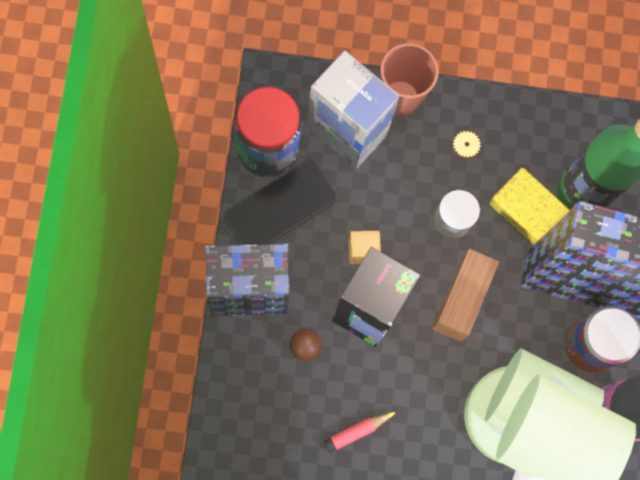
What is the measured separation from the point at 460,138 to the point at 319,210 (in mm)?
225

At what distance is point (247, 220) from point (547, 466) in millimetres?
611

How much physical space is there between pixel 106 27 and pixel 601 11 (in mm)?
1336

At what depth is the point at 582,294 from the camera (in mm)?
1558

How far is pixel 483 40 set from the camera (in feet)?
7.732

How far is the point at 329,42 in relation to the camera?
234.1cm

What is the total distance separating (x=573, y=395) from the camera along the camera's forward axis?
1.174 metres

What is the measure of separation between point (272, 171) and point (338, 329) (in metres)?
0.233

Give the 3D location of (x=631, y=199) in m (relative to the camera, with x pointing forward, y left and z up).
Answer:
(1.646, -0.438, 0.057)

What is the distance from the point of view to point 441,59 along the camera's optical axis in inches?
92.27

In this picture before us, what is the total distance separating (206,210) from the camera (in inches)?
88.76

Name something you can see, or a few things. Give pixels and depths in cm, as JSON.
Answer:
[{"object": "phone", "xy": [281, 205], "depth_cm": 161.2}, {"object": "cylinder", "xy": [456, 214], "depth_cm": 157.1}]

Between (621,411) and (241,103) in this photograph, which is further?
(241,103)

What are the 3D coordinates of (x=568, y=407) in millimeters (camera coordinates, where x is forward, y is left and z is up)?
(1156, -245, -165)

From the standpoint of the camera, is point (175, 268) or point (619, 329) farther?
point (175, 268)

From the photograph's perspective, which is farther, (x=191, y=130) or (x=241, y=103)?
(x=191, y=130)

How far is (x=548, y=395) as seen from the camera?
115.8 cm

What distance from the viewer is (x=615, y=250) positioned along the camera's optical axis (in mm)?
1347
